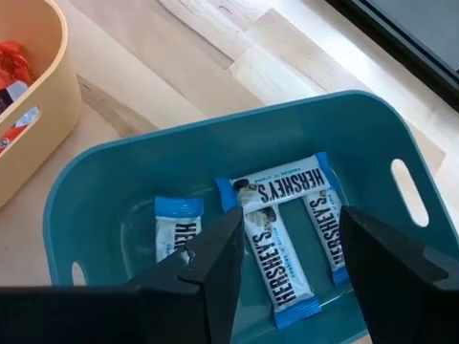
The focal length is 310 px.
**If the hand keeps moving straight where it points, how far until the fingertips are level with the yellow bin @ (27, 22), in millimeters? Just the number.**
109

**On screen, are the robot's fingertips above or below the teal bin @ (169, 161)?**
below

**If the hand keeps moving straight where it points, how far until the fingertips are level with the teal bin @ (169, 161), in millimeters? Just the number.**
78

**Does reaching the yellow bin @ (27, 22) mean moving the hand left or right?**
left

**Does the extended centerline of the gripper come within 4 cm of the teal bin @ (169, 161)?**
no

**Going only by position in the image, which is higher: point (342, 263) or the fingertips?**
the fingertips

